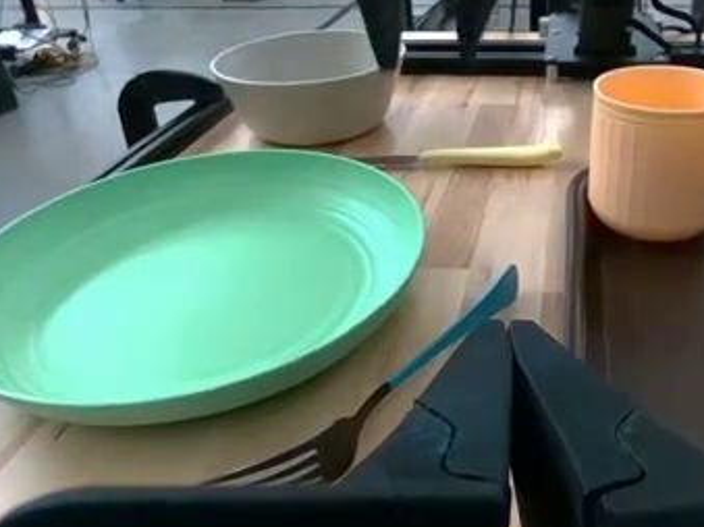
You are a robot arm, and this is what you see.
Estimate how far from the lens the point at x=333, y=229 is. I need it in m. Roughly 0.447 m from the viewpoint.
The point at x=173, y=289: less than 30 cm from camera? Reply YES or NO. NO
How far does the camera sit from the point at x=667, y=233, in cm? Looks like 39.2 cm.
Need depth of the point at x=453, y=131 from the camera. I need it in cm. Looks like 58.6 cm.
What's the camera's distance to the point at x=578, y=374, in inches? Approximately 3.2 in.
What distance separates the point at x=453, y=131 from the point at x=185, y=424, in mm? About 362 mm.
